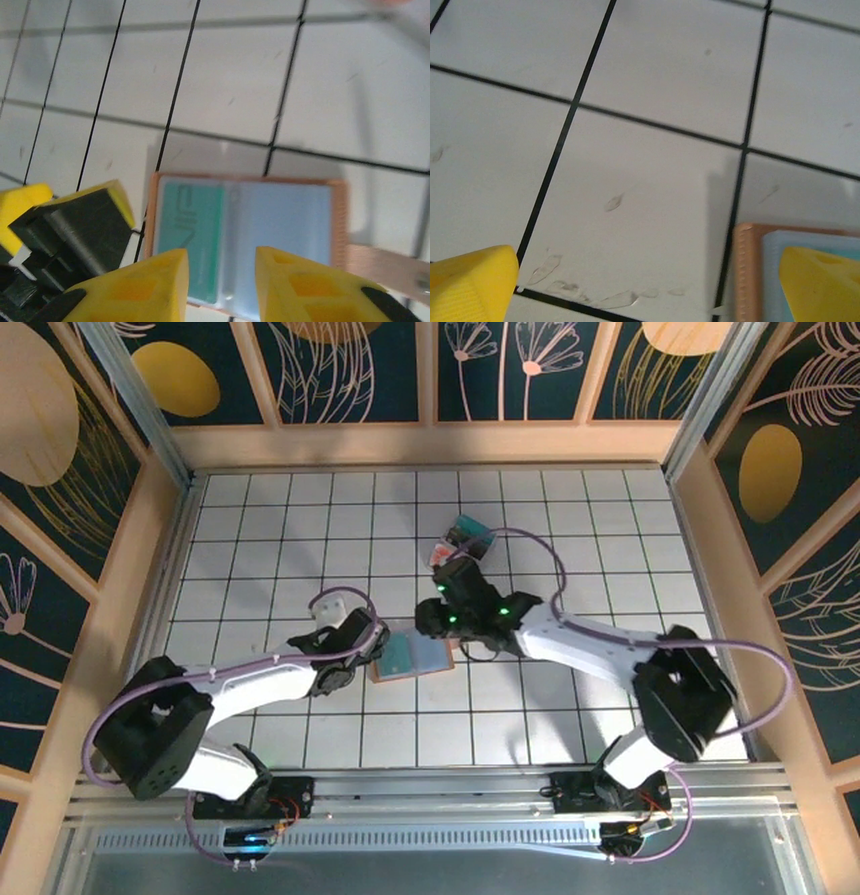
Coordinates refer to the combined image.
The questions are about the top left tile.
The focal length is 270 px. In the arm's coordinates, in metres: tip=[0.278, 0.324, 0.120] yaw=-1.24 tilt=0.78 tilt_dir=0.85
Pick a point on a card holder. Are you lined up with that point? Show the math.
Card holder: at (282, 221)
Going straight down, the gripper lands at: (285, 238)
Error right in the picture: about -0.001 m
Error up in the picture: about 0.011 m
Picture right, in the arm's axes = (cos(yaw), sin(yaw)) = (cos(-1.24), sin(-1.24)) = (0.325, -0.946)
Picture up, in the arm's axes = (-sin(yaw), cos(yaw)) = (0.946, 0.325)
Move = error right * picture right + error up * picture up = -0.001 * (0.325, -0.946) + 0.011 * (0.946, 0.325) = (0.010, 0.005) m
Target = tip + move = (0.278, 0.324) + (0.010, 0.005) = (0.288, 0.329) m
Distance to move = sqrt(0.010^2 + 0.005^2) = 0.011 m
Lined up (within 0.02 m)? 0.011 < 0.02, so yes
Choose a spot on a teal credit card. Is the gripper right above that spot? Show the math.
Teal credit card: at (188, 224)
Going straight down, the gripper lands at: (285, 238)
Error right in the picture: about -0.073 m
Error up in the picture: about 0.009 m
Picture right, in the arm's axes = (cos(yaw), sin(yaw)) = (cos(-1.24), sin(-1.24)) = (0.325, -0.946)
Picture up, in the arm's axes = (-sin(yaw), cos(yaw)) = (0.946, 0.325)
Move = error right * picture right + error up * picture up = -0.073 * (0.325, -0.946) + 0.009 * (0.946, 0.325) = (-0.015, 0.072) m
Target = tip + move = (0.278, 0.324) + (-0.015, 0.072) = (0.263, 0.396) m
Distance to move = sqrt((-0.015)^2 + 0.072^2) = 0.074 m
Lined up (within 0.02 m)? 0.074 >= 0.02, so no
